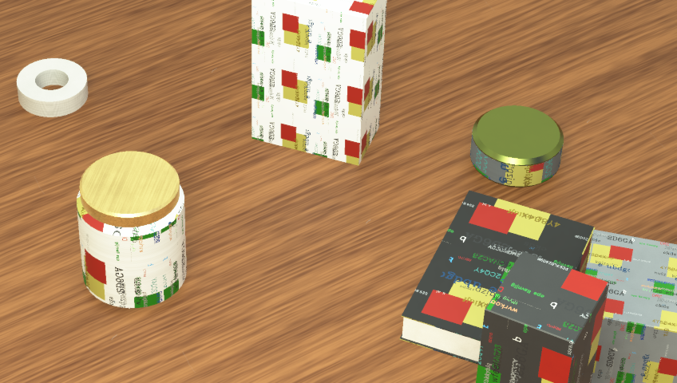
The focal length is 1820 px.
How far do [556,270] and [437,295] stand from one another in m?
0.26

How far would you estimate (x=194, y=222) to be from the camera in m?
1.63

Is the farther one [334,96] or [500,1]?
[500,1]

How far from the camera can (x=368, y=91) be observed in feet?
5.44

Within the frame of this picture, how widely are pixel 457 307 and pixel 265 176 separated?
0.839ft

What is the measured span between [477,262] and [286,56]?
25.9cm

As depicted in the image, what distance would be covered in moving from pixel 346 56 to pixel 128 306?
0.30 metres

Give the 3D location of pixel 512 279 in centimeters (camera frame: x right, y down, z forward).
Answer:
(12.2, 6.2, 128.0)

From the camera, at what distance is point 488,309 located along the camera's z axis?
125.8cm

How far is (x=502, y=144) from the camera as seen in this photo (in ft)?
5.48

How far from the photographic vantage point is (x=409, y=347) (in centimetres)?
152.5

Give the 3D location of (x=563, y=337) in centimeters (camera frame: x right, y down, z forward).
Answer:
(15.3, 10.0, 124.0)

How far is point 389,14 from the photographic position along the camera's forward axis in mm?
1873

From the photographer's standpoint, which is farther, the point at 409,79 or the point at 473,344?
the point at 409,79

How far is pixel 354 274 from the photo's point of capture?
1588 millimetres

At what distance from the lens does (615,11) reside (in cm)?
189.0

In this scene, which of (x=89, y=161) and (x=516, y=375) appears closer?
(x=516, y=375)
